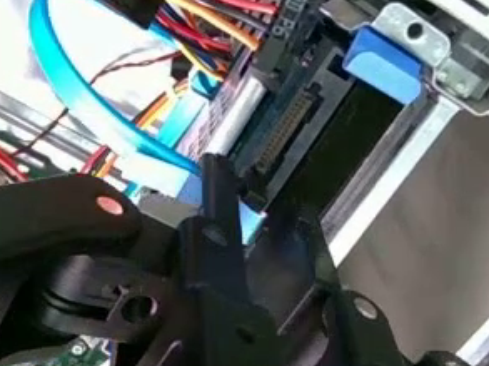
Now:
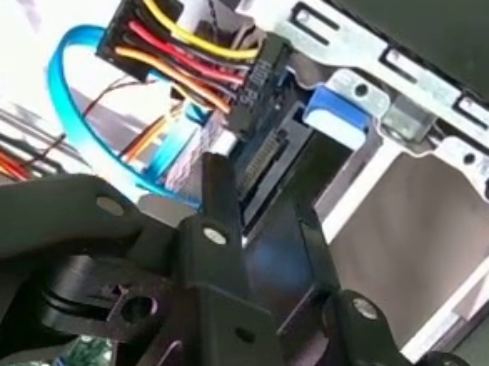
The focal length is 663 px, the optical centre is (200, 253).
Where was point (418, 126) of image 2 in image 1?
[477, 81]
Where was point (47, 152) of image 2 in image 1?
[34, 144]
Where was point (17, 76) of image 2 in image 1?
[0, 58]
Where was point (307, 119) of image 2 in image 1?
[349, 66]
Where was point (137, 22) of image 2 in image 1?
out of view
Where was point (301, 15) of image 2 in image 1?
out of view
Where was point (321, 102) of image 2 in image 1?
[365, 46]
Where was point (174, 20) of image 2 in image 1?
out of view
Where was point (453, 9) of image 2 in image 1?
out of view
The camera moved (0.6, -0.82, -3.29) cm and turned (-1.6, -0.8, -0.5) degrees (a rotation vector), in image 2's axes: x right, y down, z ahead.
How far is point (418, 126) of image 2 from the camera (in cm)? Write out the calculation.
In image 1: (477, 81)
Lens distortion: small
Corrected for the turn = (477, 81) rotated by (1.6, 0.8, 0.5) degrees = (492, 62)
Disparity in x = 492 - 418 = 74 px
Pixels from centre = 492 - 200 = 292 px
Depth = (focal length · move right - pixels from centre · move ahead) / disparity = (663 · 0.6 - 292 · (-3.29)) / 74 = (397.8 - (-960.68)) / 74 = 1358.48 / 74 = 18.4 cm
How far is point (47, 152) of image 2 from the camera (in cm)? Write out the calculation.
In image 1: (34, 144)
Lens distortion: small
Corrected for the turn = (34, 144) rotated by (1.6, 0.8, 0.5) degrees = (44, 124)
Disparity in y = 124 - 152 = -28 px
Pixels from centre = 124 - 253 = -129 px
Depth = (focal length · move down - pixels from centre · move ahead) / disparity = (663 · (-0.82) - (-129) · (-3.29)) / (-28) = (-543.66 - 424.41) / (-28) = -968.07 / (-28) = 34.6 cm
